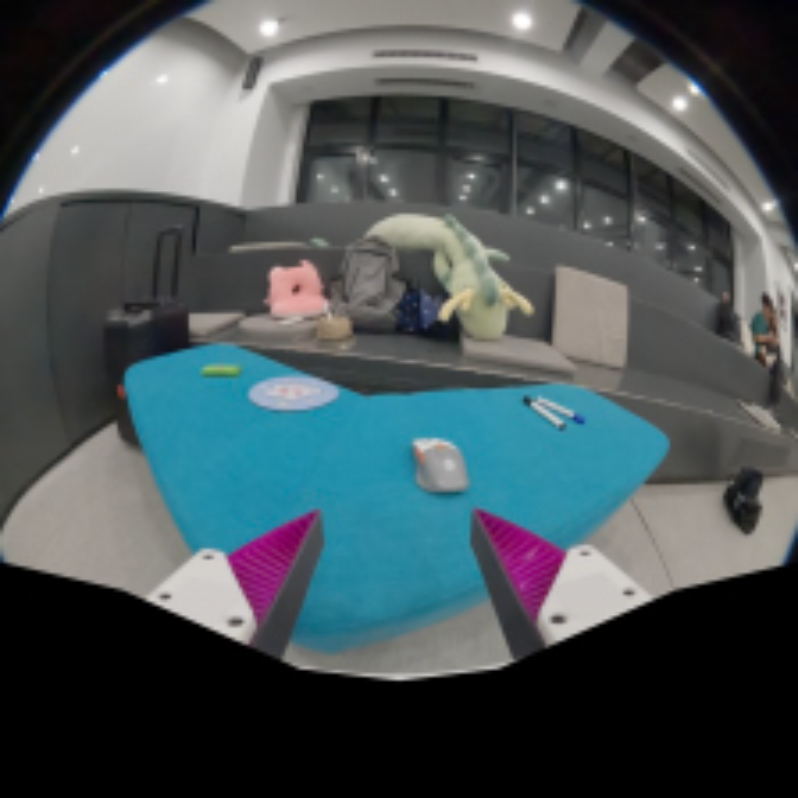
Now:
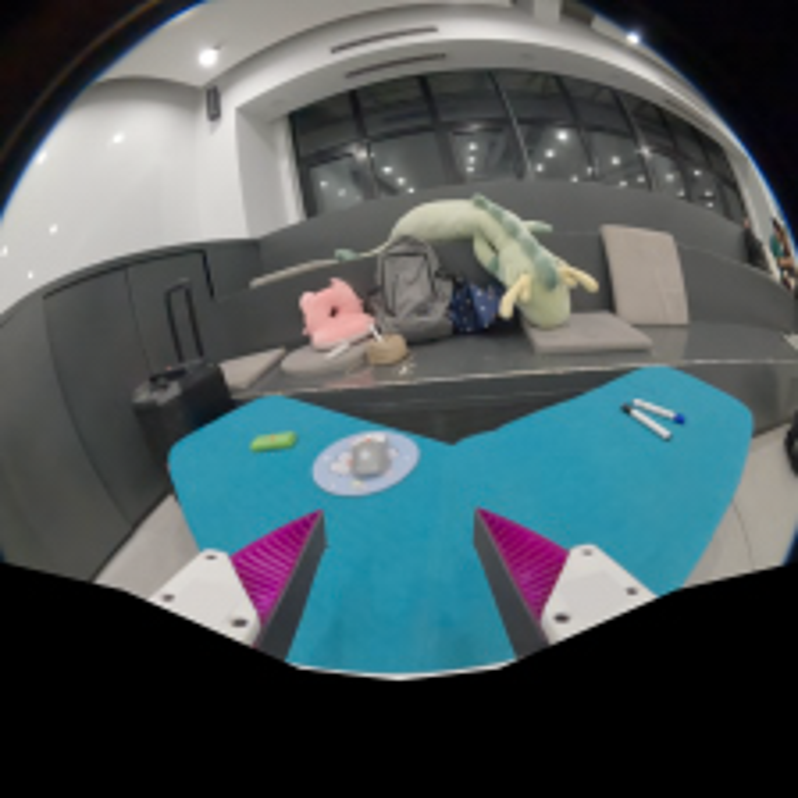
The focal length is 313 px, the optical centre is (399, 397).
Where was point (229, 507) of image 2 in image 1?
[173, 406]
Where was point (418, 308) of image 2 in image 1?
[370, 300]
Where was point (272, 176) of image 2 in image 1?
[278, 156]
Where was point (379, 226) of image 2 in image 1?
[357, 225]
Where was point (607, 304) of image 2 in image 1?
[545, 336]
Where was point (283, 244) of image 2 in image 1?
[267, 220]
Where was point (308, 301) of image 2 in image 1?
[276, 274]
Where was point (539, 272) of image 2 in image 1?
[482, 289]
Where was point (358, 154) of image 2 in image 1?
[360, 157]
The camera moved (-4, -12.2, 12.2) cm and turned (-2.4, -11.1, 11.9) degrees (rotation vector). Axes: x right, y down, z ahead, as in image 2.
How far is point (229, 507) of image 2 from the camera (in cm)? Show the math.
In image 1: (173, 406)
Lens distortion: too large to triangulate
Depth ≈ 49.2 cm
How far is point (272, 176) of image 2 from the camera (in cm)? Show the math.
In image 1: (278, 156)
Lens distortion: too large to triangulate
Depth ≈ 210.2 cm
